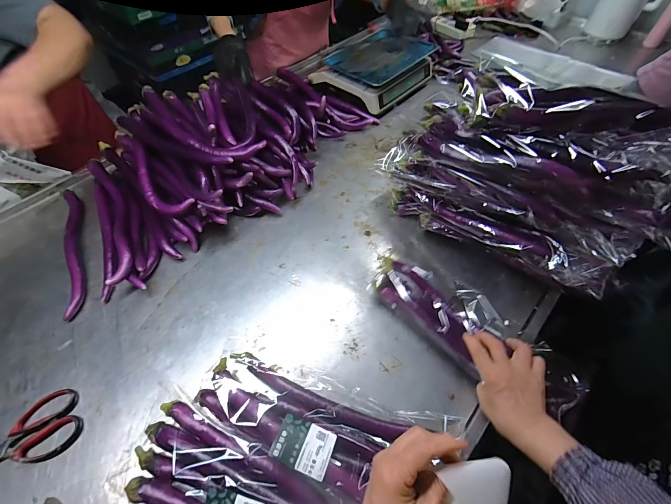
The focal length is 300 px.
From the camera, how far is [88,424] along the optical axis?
1.632 ft

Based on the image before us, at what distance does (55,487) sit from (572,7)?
2.25 metres

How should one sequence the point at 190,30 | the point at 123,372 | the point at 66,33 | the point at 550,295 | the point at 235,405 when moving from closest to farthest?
the point at 235,405 → the point at 123,372 → the point at 550,295 → the point at 66,33 → the point at 190,30

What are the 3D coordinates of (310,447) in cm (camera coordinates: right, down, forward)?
(-3.4, 27.4, 42.8)

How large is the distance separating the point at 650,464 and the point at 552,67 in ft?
4.39

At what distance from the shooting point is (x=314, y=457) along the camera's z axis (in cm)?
42.0

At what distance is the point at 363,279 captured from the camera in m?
0.64

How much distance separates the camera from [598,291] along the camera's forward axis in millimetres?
549

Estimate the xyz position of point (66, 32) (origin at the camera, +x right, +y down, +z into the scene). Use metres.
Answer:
(-0.600, -0.489, 0.680)

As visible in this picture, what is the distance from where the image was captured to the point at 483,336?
1.620ft

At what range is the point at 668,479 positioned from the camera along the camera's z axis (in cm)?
58.6

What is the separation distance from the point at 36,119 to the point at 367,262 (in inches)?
27.30

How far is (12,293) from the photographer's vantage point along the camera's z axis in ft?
2.11

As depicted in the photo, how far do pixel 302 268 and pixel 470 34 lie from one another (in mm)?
1332

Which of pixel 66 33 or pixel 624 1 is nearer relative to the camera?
pixel 66 33

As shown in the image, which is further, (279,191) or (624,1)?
(624,1)

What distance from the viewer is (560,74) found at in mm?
1220

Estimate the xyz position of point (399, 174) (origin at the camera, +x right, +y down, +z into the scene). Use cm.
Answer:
(14.2, -17.1, 67.7)

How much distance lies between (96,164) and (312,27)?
0.84 metres

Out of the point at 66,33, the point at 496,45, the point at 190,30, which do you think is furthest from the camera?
the point at 190,30

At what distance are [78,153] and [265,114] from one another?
612 millimetres

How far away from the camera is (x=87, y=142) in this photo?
952 mm

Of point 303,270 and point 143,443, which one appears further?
point 303,270
